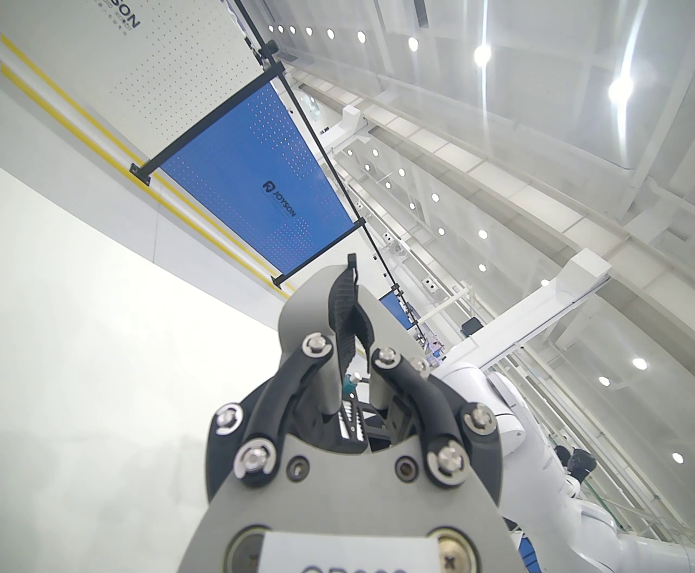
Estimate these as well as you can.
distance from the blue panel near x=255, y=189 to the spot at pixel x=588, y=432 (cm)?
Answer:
about 659.8 centimeters
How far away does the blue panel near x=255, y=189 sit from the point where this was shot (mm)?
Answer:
about 1987 millimeters
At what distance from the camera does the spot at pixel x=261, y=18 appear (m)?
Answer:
about 5.875 meters
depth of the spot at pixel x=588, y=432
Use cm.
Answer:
about 442.8 centimeters
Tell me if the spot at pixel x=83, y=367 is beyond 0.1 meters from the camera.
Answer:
yes
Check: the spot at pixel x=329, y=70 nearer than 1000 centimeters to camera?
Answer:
yes
